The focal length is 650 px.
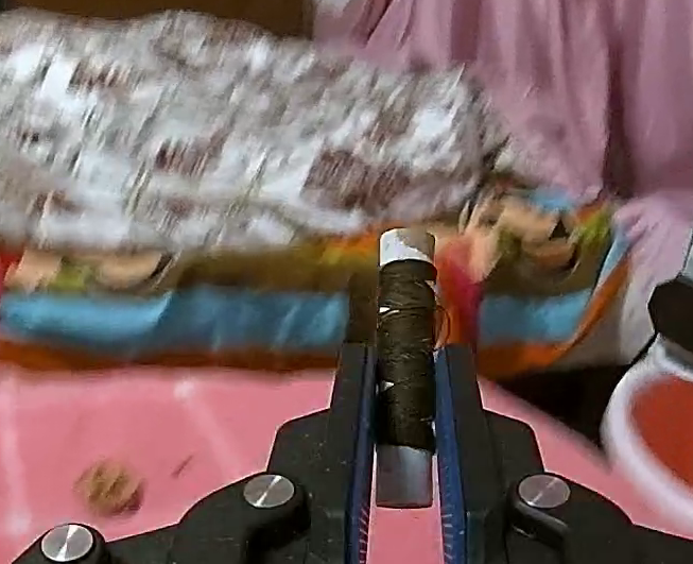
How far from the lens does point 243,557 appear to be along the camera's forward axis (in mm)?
70

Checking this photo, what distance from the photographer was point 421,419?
113 mm

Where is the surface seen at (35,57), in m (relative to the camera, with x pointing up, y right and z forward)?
(0.455, -0.676, 1.224)

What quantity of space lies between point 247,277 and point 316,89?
1029mm

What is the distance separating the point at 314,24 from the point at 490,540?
9.279ft

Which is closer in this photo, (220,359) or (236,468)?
(236,468)

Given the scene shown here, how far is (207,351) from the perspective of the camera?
694 millimetres

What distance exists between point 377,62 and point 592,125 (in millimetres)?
866

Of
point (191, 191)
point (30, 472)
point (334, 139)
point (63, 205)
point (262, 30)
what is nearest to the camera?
point (30, 472)

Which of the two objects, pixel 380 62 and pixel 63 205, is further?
pixel 380 62

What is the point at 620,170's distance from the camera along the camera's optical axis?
126.3 cm

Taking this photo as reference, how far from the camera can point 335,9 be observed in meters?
2.50

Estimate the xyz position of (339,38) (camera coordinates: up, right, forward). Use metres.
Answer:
(0.915, -0.036, 2.351)

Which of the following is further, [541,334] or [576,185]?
[576,185]

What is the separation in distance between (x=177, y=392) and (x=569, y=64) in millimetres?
1174

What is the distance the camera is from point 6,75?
46.41 inches

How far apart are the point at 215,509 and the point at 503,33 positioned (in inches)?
67.69

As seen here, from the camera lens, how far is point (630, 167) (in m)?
1.24

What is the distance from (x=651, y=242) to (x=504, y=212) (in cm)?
22.8

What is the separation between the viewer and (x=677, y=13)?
3.245ft

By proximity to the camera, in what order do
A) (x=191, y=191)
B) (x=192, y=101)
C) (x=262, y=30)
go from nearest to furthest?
(x=191, y=191) < (x=192, y=101) < (x=262, y=30)

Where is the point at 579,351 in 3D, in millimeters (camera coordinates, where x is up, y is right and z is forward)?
(-102, 322, 868)

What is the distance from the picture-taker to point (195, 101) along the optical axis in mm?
1221
